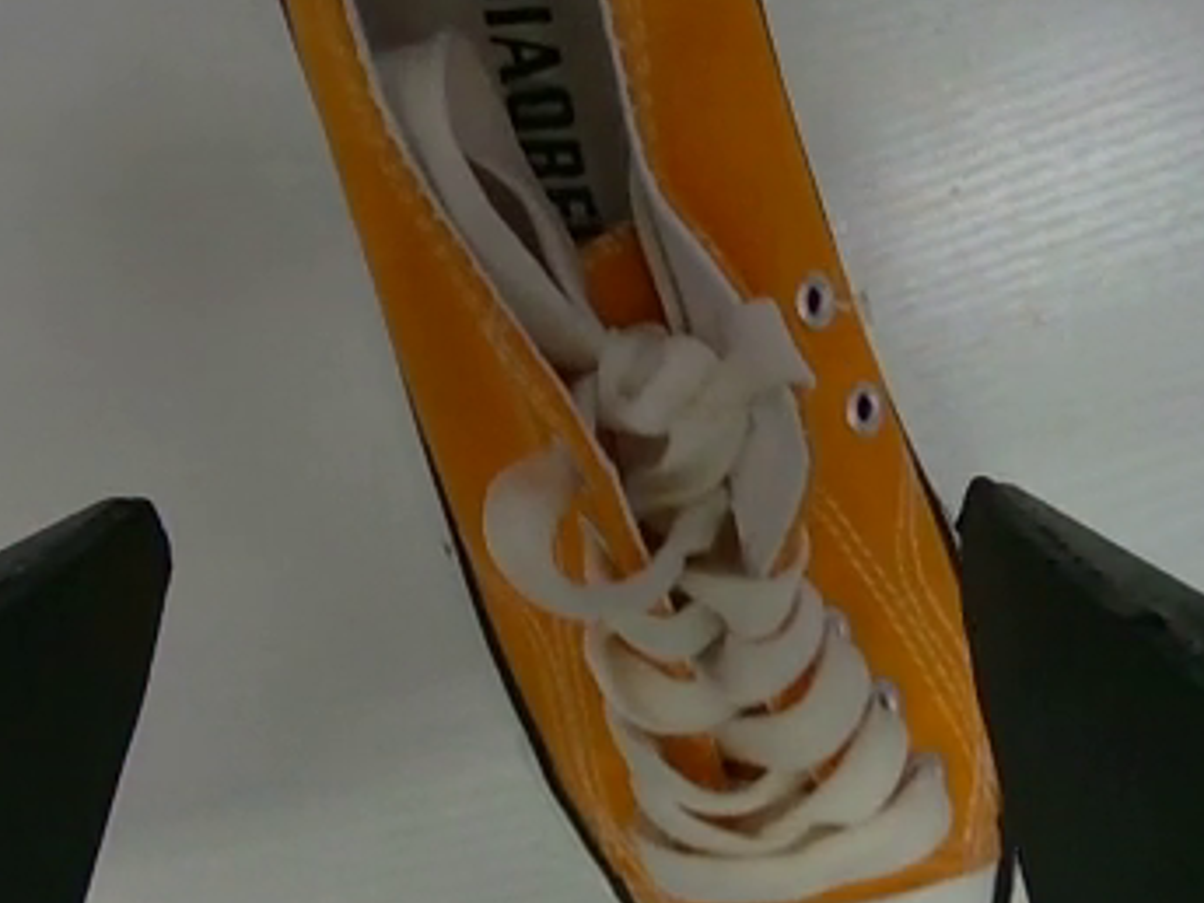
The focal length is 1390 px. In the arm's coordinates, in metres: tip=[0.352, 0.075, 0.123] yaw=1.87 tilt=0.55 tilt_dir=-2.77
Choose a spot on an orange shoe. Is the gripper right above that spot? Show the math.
Orange shoe: pixel (635, 547)
Where the gripper would land: (575, 422)
Offset right in the picture ≈ 0.008 m
Offset up in the picture ≈ -0.016 m
Picture right, in the arm's axes = (cos(yaw), sin(yaw)) = (cos(1.87), sin(1.87)) = (-0.295, 0.956)
Picture up, in the arm's axes = (-sin(yaw), cos(yaw)) = (-0.956, -0.295)
Move = offset right × picture right + offset up × picture up = 0.008 × (-0.295, 0.956) + (-0.016) × (-0.956, -0.295) = (0.013, 0.012) m
Goal = tip + move = (0.352, 0.075) + (0.013, 0.012) = (0.365, 0.087) m
Length of the move = √(0.013² + 0.012²) = 0.018 m
Lined up (within 0.02 m)? 0.018 < 0.02, so yes
